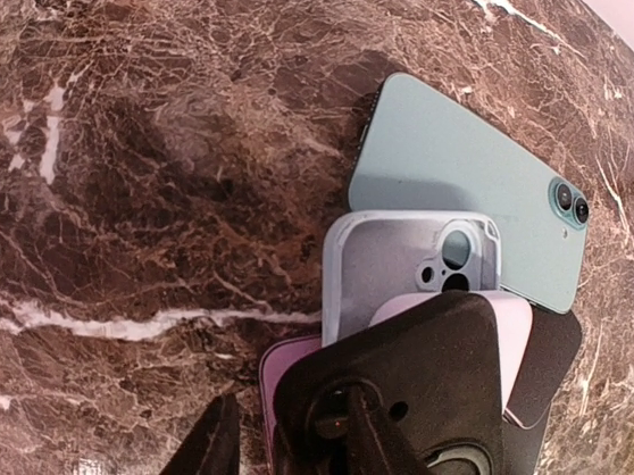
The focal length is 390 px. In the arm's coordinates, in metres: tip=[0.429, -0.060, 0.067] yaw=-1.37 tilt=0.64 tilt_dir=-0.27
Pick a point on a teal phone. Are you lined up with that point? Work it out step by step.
Teal phone: pixel (432, 156)
Going straight down, the gripper lands at: (294, 410)
Offset right in the picture ~ 0.073 m
Offset up in the picture ~ 0.081 m
Picture right, in the arm's axes = (cos(yaw), sin(yaw)) = (cos(-1.37), sin(-1.37)) = (0.199, -0.980)
Picture up, in the arm's axes = (-sin(yaw), cos(yaw)) = (0.980, 0.199)
Move = offset right * picture right + offset up * picture up = 0.073 * (0.199, -0.980) + 0.081 * (0.980, 0.199) = (0.094, -0.055) m
Goal = tip + move = (0.429, -0.060) + (0.094, -0.055) = (0.523, -0.115) m
Distance to move = sqrt(0.094**2 + (-0.055)**2) = 0.109 m
Lined up (within 0.02 m)? 0.109 >= 0.02, so no
